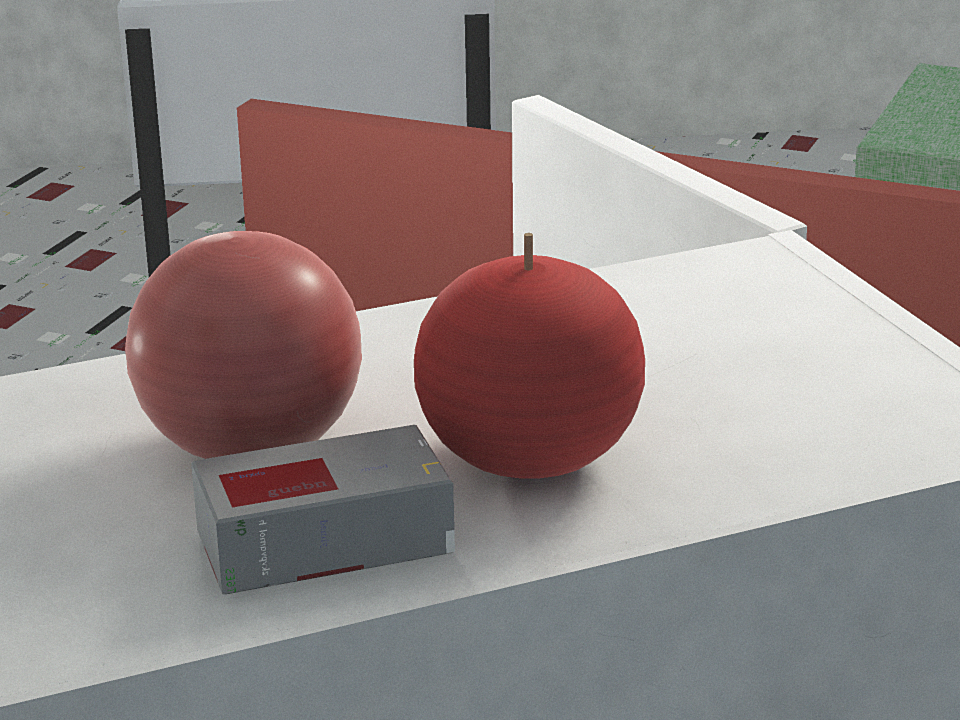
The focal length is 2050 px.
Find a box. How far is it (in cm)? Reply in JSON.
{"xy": [322, 508], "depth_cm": 52.6}
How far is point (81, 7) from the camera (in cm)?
407.2
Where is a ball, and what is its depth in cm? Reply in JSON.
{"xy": [243, 345], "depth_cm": 54.9}
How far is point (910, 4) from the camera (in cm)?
423.1
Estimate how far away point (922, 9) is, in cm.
423.8
